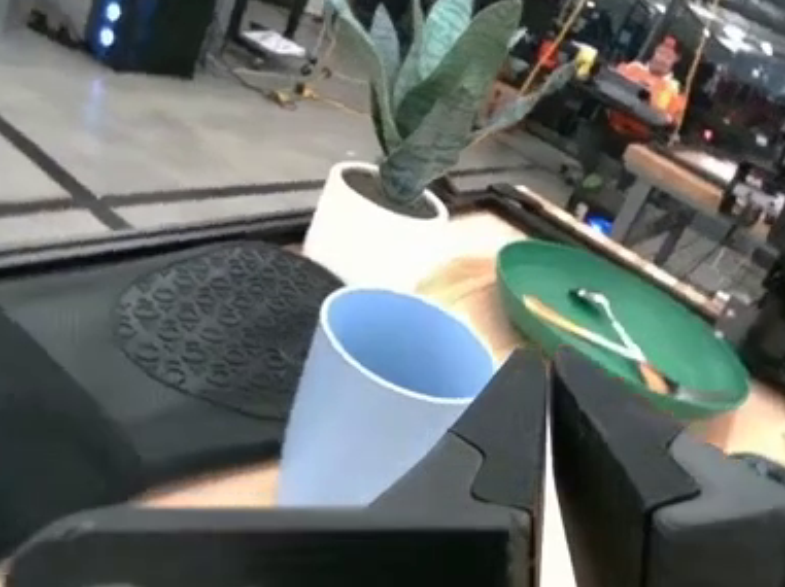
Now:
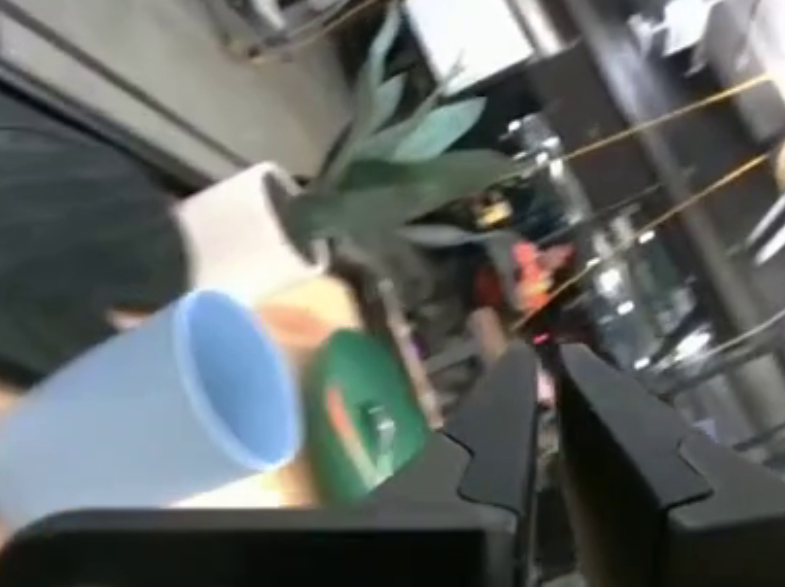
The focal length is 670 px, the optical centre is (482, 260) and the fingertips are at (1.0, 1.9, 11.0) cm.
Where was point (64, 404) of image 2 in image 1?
[313, 444]
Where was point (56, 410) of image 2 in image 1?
[312, 451]
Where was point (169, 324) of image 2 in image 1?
[324, 339]
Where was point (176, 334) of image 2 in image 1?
[335, 346]
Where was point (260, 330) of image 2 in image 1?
[406, 301]
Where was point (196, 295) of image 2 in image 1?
[328, 307]
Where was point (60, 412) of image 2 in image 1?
[316, 451]
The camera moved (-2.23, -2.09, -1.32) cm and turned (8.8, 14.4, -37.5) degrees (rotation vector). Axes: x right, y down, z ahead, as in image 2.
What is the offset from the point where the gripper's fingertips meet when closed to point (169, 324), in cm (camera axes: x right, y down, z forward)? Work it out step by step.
Match in image 1: (324, 339)
Lens distortion: small
Without the rotation = (324, 339) rotated by (-8.8, -14.4, 37.5) degrees = (85, 266)
Parallax in x = 85 - 169 = -84 px
Pixels from centre = 85 - 482 = -397 px
Depth = (focal length * move right - pixels from centre * move ahead) / parallax = (670 * (-2.23) - (-397) * (-1.32)) / (-84) = (-1494.1 - 524.04) / (-84) = -2018.14 / (-84) = 24.0 cm
Right of the camera = (x - centre x) * depth / focal length = (169 - 482) * 24.0 / 670 = -11.2 cm
Down from the camera = (y - centre y) * depth / focal length = (324 - 260) * 24.0 / 670 = 2.3 cm
Offset = (right, down, depth) - fingertips = (-11.2, 2.3, 24.0) - (1.0, 1.9, 11.0) = (-12.2, 0.4, 13.0) cm
Would the fingertips close on that exact spot? no
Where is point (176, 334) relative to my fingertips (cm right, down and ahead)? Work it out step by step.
Match in image 1: (335, 346)
Lens distortion: small
Without the rotation = (335, 346) rotated by (-8.8, -14.4, 37.5) degrees = (90, 280)
Parallax in x = 90 - 176 = -86 px
Pixels from centre = 90 - 482 = -392 px
Depth = (focal length * move right - pixels from centre * move ahead) / parallax = (670 * (-2.23) - (-392) * (-1.32)) / (-86) = (-1494.1 - 517.44) / (-86) = -2011.54 / (-86) = 23.4 cm
Right of the camera = (x - centre x) * depth / focal length = (176 - 482) * 23.4 / 670 = -10.7 cm
Down from the camera = (y - centre y) * depth / focal length = (334 - 260) * 23.4 / 670 = 2.6 cm
Offset = (right, down, depth) - fingertips = (-10.7, 2.6, 23.4) - (1.0, 1.9, 11.0) = (-11.7, 0.7, 12.4) cm
Would the fingertips close on that exact spot? no
